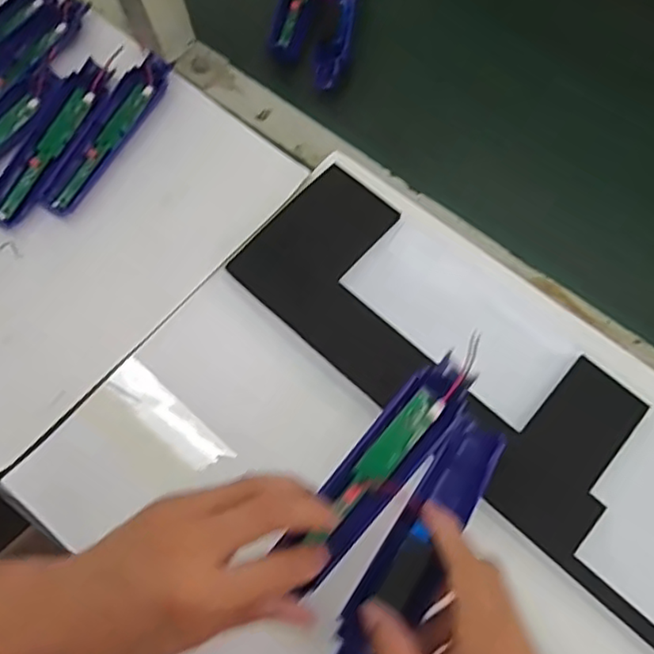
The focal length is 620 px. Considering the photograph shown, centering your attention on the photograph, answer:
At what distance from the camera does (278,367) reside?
0.53m

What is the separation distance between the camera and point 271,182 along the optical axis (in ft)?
1.73

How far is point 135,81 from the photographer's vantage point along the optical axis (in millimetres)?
553

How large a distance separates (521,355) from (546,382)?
0.091 ft

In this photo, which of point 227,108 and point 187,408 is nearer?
point 187,408

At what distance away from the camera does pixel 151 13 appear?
1.719 feet

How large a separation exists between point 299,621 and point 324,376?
9.24 inches

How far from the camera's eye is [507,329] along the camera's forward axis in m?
0.49

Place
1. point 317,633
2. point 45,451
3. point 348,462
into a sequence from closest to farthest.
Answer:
point 317,633 < point 348,462 < point 45,451

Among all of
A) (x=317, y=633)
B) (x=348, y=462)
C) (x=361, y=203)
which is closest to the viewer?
(x=317, y=633)

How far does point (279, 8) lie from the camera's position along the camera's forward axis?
0.59 metres

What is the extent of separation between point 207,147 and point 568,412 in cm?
36.9

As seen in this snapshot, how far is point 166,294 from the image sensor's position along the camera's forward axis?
0.50m

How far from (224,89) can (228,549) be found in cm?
42.3

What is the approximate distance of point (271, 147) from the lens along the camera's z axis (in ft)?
1.78

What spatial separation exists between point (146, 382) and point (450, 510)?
0.25 meters

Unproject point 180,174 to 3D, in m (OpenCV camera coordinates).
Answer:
(-0.126, -0.132, 0.536)

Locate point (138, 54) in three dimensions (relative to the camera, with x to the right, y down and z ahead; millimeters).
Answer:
(-170, -246, 553)

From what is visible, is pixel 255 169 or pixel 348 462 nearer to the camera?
pixel 348 462

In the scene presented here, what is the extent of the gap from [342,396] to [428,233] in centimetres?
15.7

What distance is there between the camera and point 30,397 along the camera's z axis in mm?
470

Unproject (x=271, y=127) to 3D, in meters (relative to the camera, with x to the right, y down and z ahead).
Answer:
(-0.051, -0.181, 0.557)
